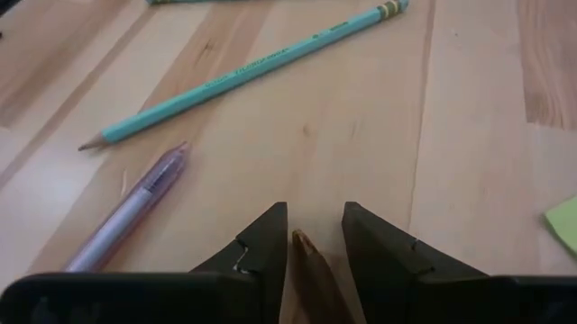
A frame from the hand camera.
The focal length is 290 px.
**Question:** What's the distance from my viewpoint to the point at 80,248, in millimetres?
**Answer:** 102 mm

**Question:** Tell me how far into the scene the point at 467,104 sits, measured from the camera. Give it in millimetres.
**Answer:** 125 mm

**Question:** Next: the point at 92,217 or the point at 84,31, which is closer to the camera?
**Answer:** the point at 92,217

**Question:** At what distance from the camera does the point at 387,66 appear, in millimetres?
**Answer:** 138 mm

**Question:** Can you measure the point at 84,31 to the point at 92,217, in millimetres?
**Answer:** 117 mm

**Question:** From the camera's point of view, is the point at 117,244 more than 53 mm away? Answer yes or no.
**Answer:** yes

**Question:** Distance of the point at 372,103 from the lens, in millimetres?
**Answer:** 128 mm

